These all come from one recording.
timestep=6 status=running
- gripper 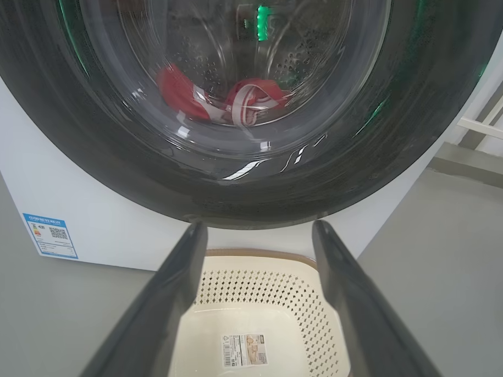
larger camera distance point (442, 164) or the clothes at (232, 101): Point (442, 164).
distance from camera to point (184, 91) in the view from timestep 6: 38.1 centimeters.
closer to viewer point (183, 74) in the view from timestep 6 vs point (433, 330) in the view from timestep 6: Point (183, 74) in the view from timestep 6.
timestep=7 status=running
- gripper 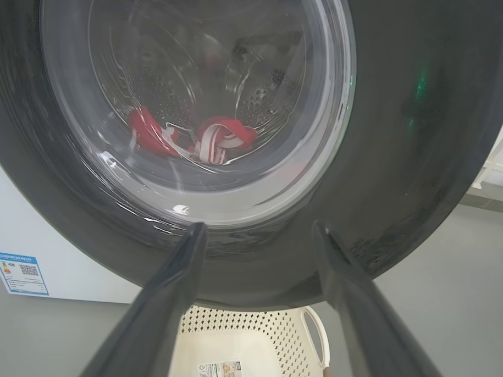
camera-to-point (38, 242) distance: 41.8 centimeters.
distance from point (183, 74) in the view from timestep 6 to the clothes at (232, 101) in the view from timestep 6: 7.8 centimeters.
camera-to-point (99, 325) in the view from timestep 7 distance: 50.0 centimeters.
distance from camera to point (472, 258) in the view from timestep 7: 93.2 centimeters.
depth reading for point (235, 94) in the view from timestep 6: 39.2 centimeters.
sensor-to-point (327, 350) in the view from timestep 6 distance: 42.0 centimeters.
